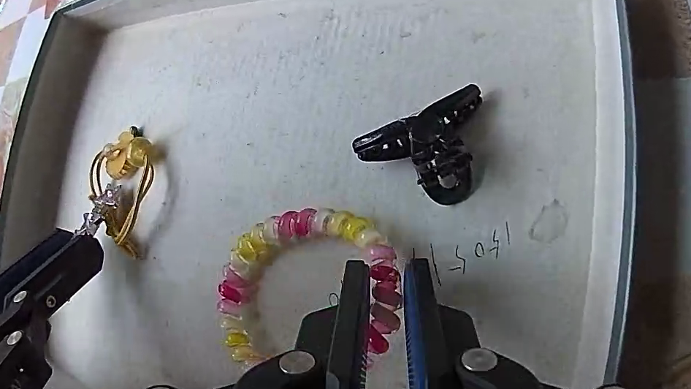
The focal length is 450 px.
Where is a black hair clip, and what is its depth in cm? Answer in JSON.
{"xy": [429, 140], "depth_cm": 13.3}
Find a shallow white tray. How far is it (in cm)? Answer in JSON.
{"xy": [250, 60], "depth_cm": 18.4}
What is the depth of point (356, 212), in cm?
15.1
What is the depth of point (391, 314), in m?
0.124
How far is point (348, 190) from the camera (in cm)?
15.4
